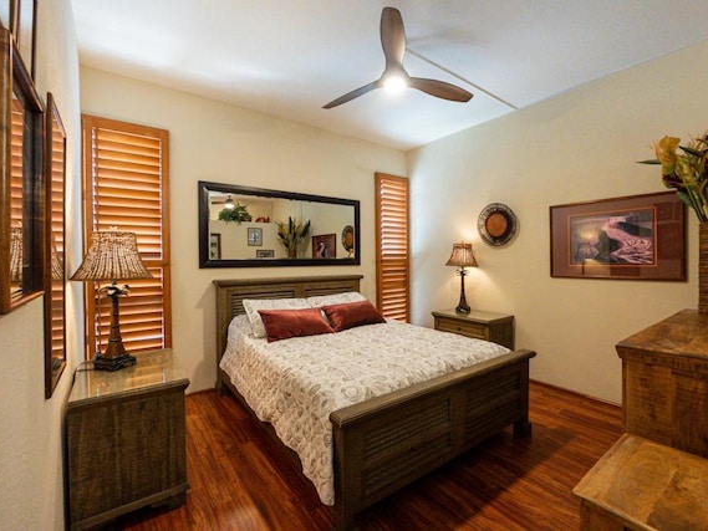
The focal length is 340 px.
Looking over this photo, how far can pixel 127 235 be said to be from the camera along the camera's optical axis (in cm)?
212

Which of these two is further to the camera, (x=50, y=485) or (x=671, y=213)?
(x=671, y=213)

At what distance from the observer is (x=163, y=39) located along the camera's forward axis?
251 centimetres

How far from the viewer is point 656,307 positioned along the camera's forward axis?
8.59ft

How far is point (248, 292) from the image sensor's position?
3465 millimetres

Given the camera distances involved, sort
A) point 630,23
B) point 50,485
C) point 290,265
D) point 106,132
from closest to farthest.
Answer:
point 50,485
point 630,23
point 106,132
point 290,265

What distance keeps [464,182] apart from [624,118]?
5.40 ft

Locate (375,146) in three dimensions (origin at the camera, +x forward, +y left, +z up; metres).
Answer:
(4.60, -0.30, 1.62)

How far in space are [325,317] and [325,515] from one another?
1.73 metres

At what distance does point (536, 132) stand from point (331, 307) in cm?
272

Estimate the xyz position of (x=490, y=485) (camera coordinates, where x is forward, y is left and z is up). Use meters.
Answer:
(1.95, -0.81, -1.29)

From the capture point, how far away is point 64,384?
5.51ft

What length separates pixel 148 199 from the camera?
310cm

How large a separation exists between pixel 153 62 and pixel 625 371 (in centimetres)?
362

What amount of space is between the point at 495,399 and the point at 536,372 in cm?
148

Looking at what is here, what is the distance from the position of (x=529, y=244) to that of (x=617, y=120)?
129 centimetres

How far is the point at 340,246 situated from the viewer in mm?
4245

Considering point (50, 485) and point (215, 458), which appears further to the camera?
point (215, 458)

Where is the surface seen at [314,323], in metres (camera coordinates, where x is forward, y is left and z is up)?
(3.01, 0.34, -0.52)

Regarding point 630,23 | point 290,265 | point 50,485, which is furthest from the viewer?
point 290,265

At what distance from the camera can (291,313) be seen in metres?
3.02

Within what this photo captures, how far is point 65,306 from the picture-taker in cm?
166

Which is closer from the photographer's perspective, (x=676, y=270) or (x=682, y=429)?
(x=682, y=429)
